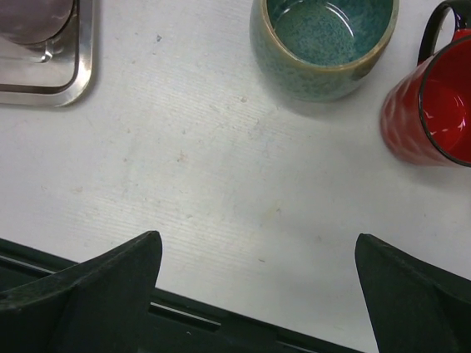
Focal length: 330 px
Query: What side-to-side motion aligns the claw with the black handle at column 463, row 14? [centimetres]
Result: right 13.7 cm
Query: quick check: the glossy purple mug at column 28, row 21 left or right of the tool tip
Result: left
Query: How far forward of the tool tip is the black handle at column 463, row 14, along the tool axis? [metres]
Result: 0.153 m
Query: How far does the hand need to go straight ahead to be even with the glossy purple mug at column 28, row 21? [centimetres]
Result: 20.8 cm
